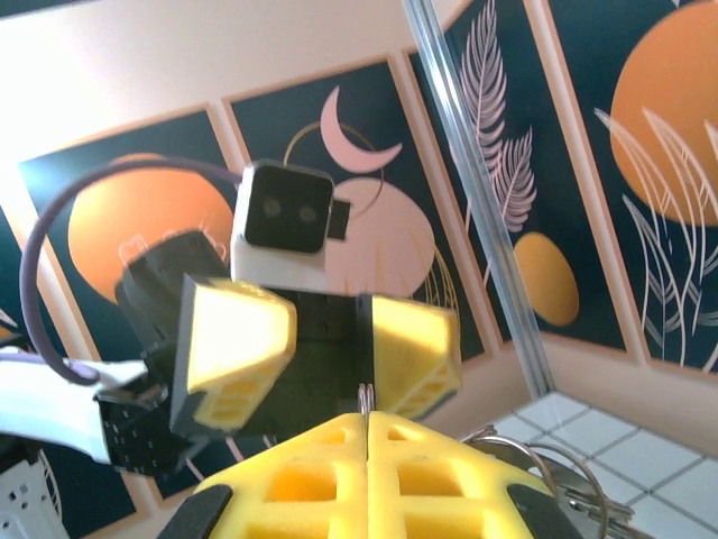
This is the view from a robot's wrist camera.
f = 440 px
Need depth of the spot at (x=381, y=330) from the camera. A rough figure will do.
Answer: 20 cm
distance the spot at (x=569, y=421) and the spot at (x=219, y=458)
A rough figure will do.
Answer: 61 cm
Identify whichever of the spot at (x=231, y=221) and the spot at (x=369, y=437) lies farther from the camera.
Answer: The spot at (x=231, y=221)
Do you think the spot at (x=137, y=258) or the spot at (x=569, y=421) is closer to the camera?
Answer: The spot at (x=137, y=258)
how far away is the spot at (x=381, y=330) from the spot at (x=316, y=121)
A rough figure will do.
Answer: 69 cm
